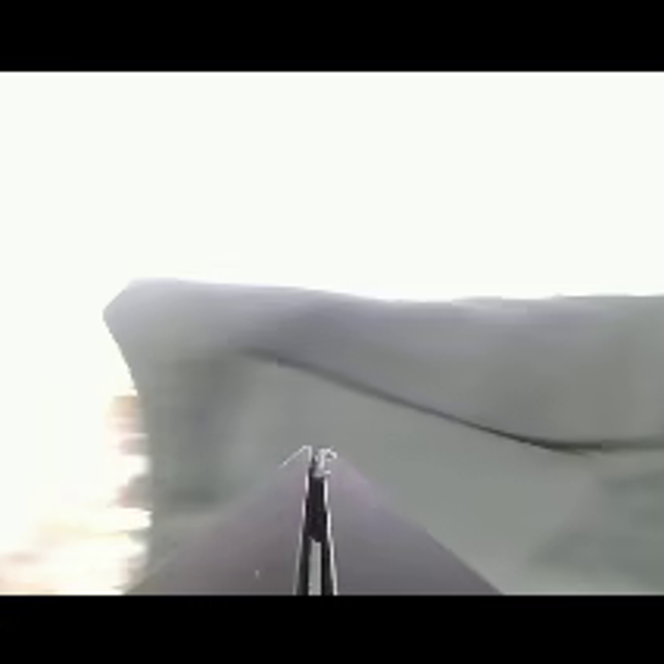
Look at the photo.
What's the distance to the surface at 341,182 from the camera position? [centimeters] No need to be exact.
39 cm
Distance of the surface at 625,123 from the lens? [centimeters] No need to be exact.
45 cm
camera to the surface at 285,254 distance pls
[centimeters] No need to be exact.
38 cm
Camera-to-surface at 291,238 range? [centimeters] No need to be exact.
38 cm
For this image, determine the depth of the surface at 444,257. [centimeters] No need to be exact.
41 cm
